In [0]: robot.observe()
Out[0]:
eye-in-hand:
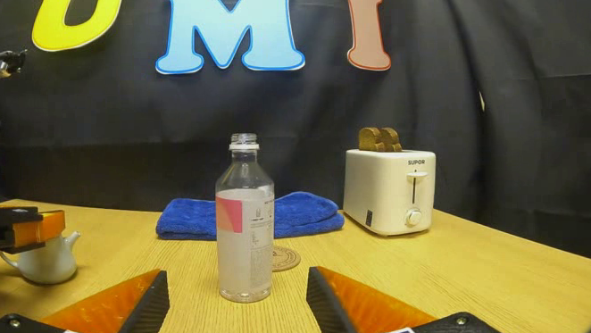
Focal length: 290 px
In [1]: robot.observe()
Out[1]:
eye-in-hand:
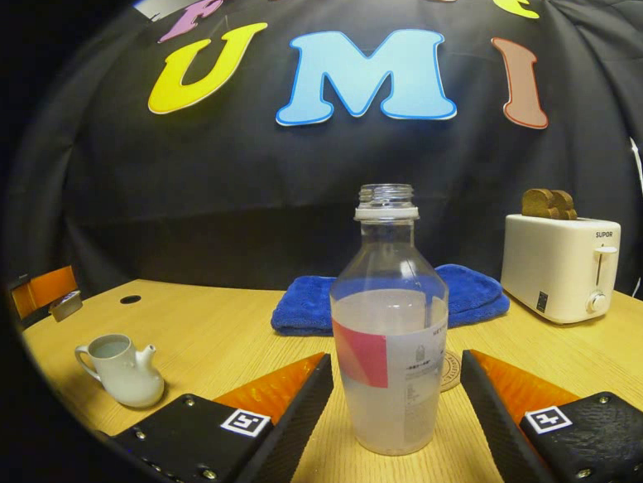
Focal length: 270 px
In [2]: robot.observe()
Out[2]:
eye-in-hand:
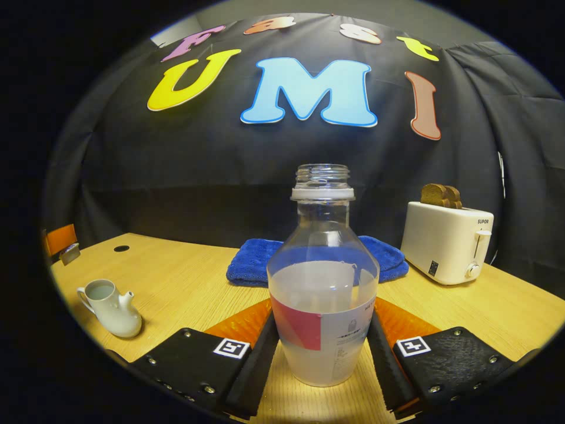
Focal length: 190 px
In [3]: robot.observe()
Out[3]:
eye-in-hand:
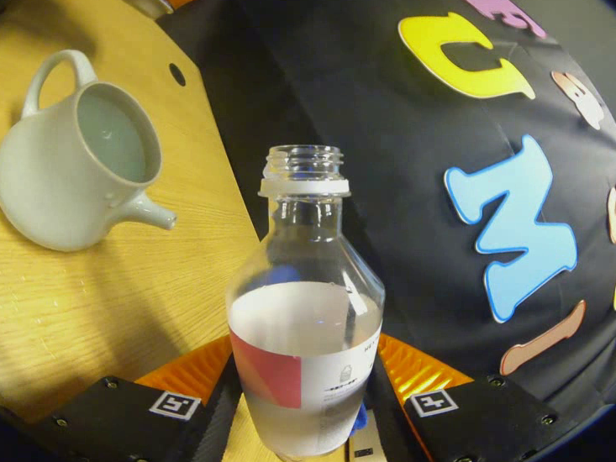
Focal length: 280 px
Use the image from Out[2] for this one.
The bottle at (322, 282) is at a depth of 70 millimetres.
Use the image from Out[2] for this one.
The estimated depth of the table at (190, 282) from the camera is 297 millimetres.
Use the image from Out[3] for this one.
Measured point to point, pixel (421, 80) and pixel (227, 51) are 412 millimetres apart.
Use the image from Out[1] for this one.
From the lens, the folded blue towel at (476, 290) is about 337 millimetres away.
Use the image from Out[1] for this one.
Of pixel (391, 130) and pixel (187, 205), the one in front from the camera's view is pixel (391, 130).
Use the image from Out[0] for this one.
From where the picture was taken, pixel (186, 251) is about 398 millimetres away.
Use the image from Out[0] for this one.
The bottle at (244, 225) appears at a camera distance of 250 millimetres.
